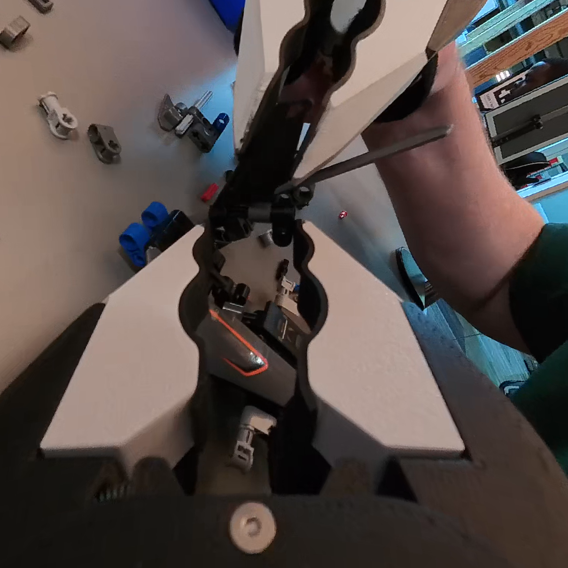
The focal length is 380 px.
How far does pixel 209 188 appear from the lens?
0.200m

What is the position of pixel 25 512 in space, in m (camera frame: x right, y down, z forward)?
(-0.037, 0.032, 0.053)

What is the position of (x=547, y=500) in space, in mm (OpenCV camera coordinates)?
(38, 31, 61)

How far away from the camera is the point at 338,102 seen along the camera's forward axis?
117 mm

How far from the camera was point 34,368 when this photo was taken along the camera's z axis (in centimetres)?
7.3

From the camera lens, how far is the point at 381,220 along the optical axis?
45.8 centimetres

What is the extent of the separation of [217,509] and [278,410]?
113 mm

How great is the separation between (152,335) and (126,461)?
1.08 inches

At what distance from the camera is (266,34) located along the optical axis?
11.7 cm

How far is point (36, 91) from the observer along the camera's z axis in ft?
0.447

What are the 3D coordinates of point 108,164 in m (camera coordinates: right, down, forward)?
(-0.076, -0.052, 0.154)

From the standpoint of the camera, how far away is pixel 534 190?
12.598 feet

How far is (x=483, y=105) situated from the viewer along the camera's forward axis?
7.534 feet

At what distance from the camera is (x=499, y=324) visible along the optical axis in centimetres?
37.0
